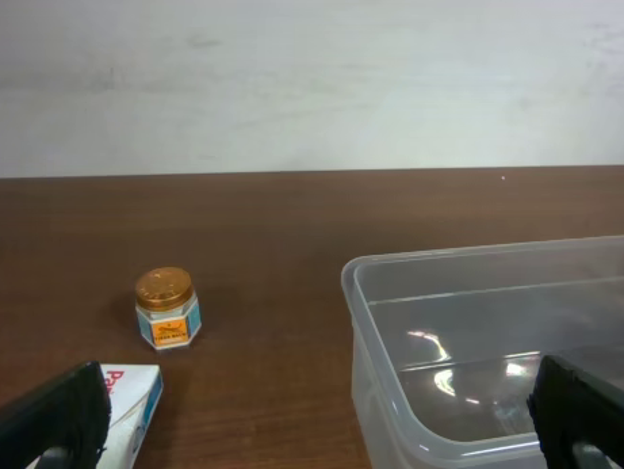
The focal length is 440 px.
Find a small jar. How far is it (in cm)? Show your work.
Position in the image: (168, 308)
Edge pixels: (161, 269), (174, 347)
Size in pixels = sqrt((174 - 161)**2 + (347 - 269)**2) = 79 px
Physical size ~ 5.7 cm
Depth = focal length * physical size / size in pixels = 440 * 5.7 / 79 = 31.7 cm
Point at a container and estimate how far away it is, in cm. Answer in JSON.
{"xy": [463, 312], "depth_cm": 29.6}
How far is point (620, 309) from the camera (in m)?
0.329
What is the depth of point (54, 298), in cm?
37.0
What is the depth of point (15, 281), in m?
0.387
